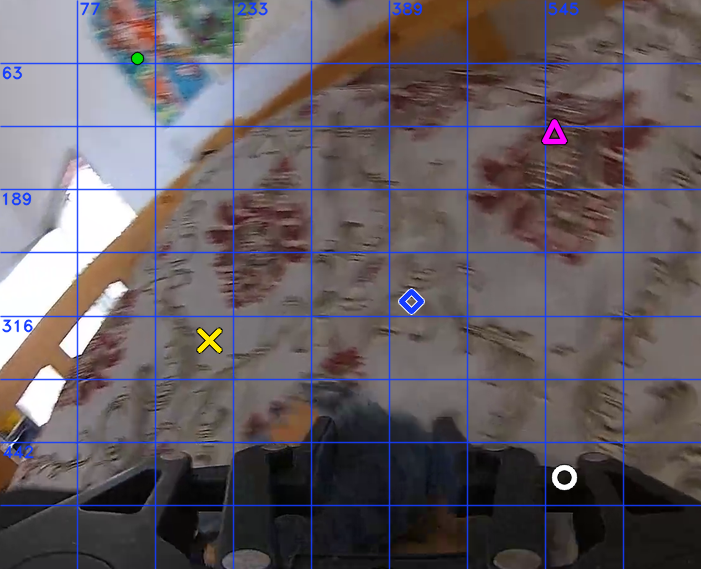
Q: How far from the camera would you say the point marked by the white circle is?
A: 7.7 cm
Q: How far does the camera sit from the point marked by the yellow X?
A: 50.9 cm
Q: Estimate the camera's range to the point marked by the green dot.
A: 89.1 cm
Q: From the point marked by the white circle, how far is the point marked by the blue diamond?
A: 29.0 cm
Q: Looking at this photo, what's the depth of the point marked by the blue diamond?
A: 36.7 cm
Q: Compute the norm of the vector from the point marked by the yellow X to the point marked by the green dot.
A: 77.3 cm
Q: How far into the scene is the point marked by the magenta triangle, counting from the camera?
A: 33.1 cm
